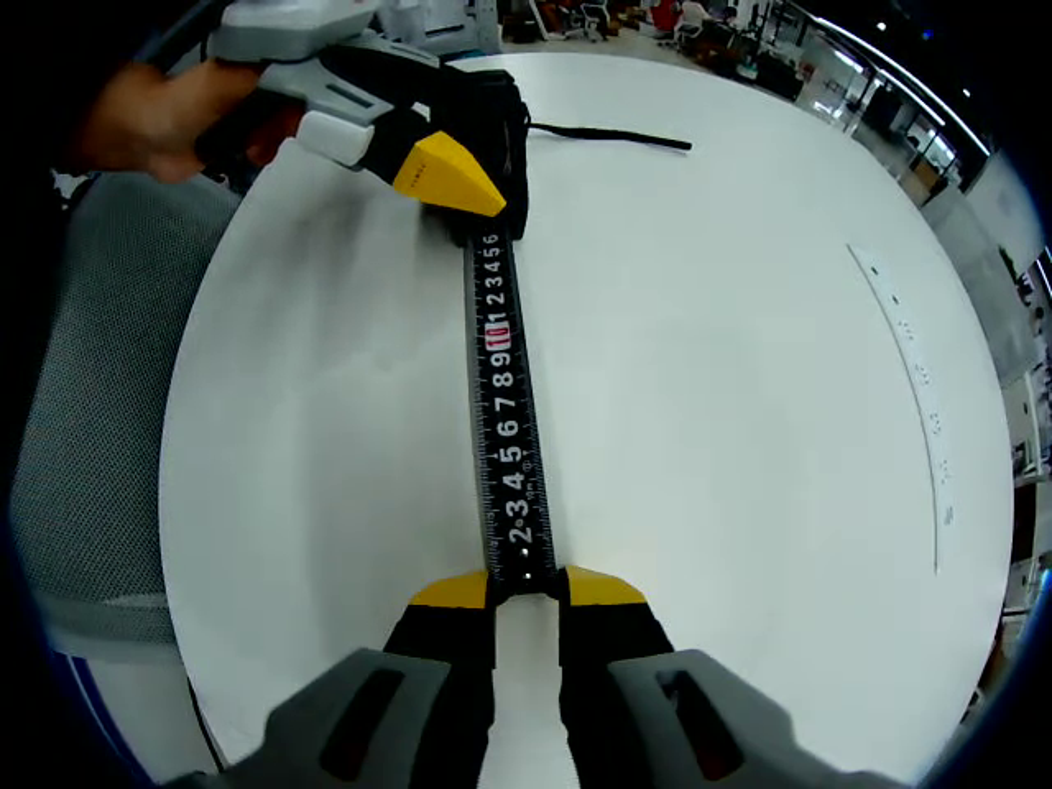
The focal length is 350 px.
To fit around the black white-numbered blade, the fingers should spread 2.2 cm.
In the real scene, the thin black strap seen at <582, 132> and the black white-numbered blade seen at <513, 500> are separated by 26.6 cm, point to point.
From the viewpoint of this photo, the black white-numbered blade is 11.6 cm away.
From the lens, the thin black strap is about 20.5 cm away.
